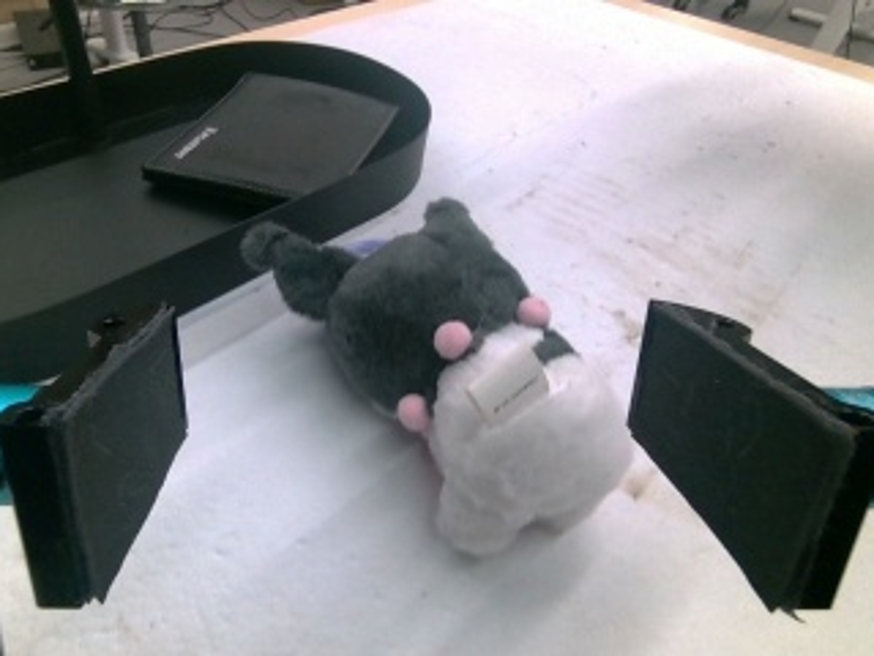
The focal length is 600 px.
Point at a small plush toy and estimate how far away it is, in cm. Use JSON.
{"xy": [449, 348], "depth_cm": 16.1}
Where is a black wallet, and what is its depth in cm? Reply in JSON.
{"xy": [288, 132], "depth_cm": 30.5}
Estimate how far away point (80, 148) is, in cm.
30.8
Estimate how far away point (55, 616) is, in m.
0.150
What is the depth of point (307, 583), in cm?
15.9
